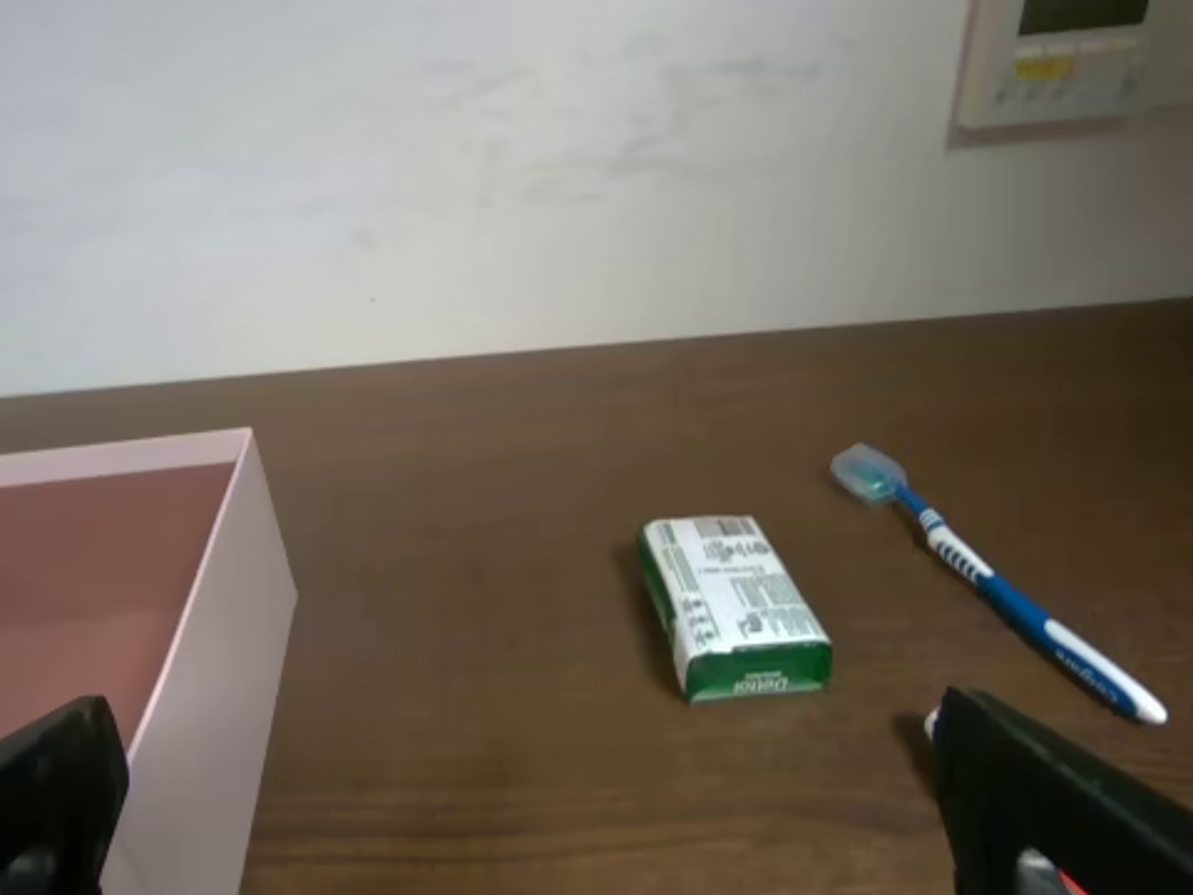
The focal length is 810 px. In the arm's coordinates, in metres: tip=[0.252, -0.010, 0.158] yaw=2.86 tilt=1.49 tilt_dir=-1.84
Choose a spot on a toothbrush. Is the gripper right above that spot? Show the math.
Toothbrush: pixel (871, 473)
Spot straight below the gripper: below the picture
Offset right in the picture ≈ 0.176 m
Offset up in the picture ≈ 0.296 m
Picture right, in the arm's axes = (cos(yaw), sin(yaw)) = (cos(2.86), sin(2.86)) = (-0.961, 0.278)
Picture up, in the arm's axes = (-sin(yaw), cos(yaw)) = (-0.278, -0.961)
Move = offset right × picture right + offset up × picture up = 0.176 × (-0.961, 0.278) + 0.296 × (-0.278, -0.961) = (-0.251, -0.236) m
New position = tip + move = (0.252, -0.010) + (-0.251, -0.236) = (0.001, -0.246) m
Distance to move = √((-0.251)² + (-0.236)²) = 0.345 m
Lined up (within 0.02 m)? 0.345 ≥ 0.02, so no
